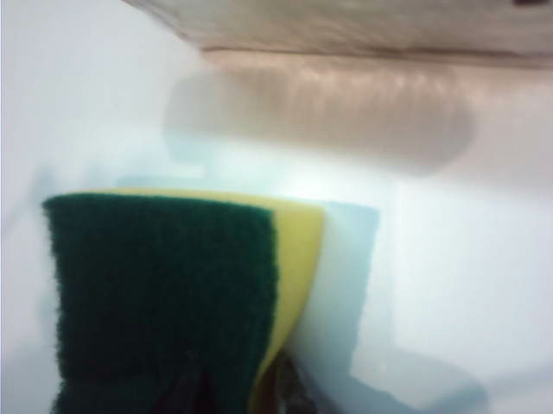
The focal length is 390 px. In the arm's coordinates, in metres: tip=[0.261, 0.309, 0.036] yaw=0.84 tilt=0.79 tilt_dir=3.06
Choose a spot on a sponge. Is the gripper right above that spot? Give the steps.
Sponge: pixel (165, 292)
Spot straight below the gripper: (244, 358)
Offset right in the picture ≈ -0.020 m
Offset up in the picture ≈ 0.015 m
Picture right, in the arm's axes = (cos(yaw), sin(yaw)) = (cos(0.84), sin(0.84)) = (0.667, 0.745)
Picture up, in the arm's axes = (-sin(yaw), cos(yaw)) = (-0.745, 0.667)
Move = offset right · picture right + offset up · picture up = -0.020 · (0.667, 0.745) + 0.015 · (-0.745, 0.667) = (-0.025, -0.005) m
Target = tip + move = (0.261, 0.309) + (-0.025, -0.005) = (0.236, 0.304) m
Length of the move = √((-0.025)² + (-0.005)²) = 0.025 m
Lined up (within 0.02 m)? 0.025 ≥ 0.02, so no
